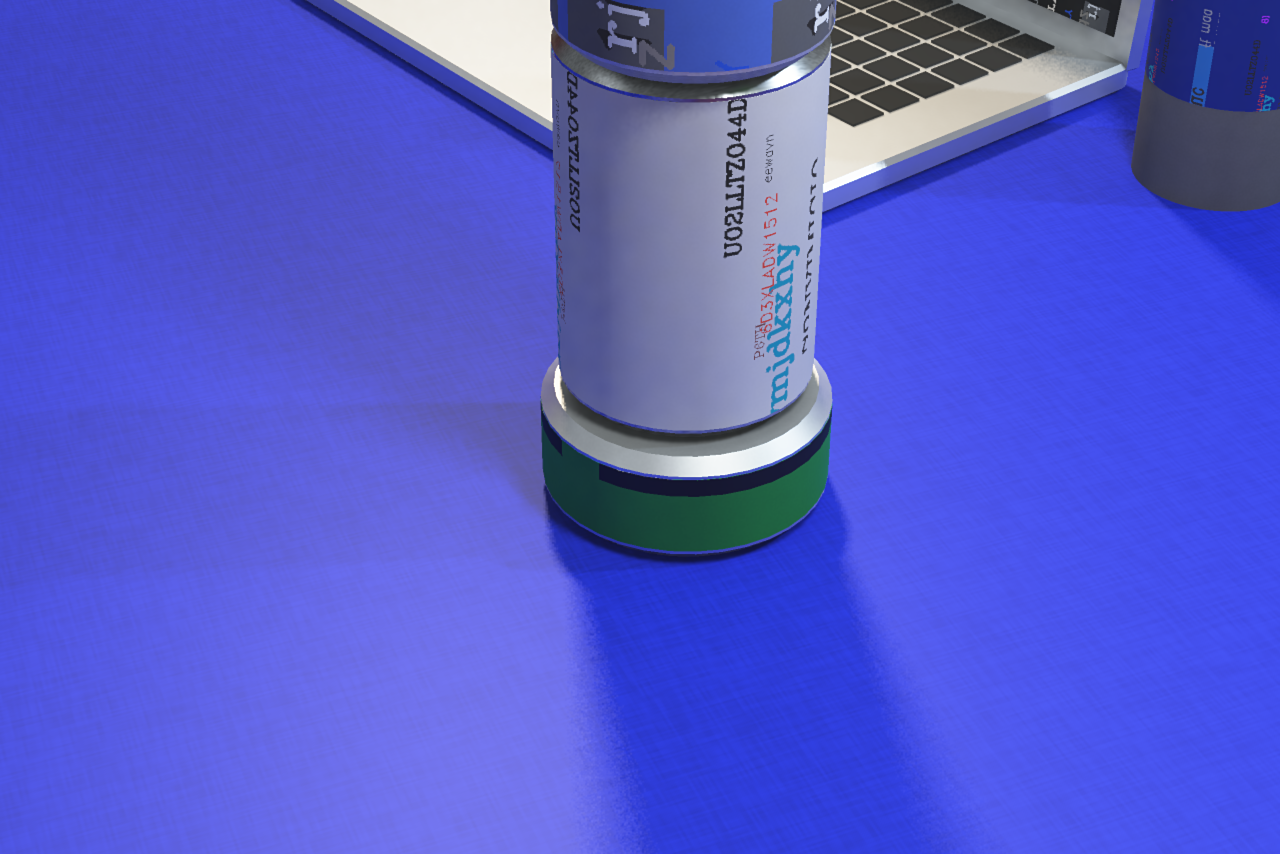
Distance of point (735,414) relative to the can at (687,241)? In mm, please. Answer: 58mm
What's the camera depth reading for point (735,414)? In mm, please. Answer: 594mm
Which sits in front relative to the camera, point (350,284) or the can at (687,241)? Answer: the can at (687,241)
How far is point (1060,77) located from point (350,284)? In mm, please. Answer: 298mm
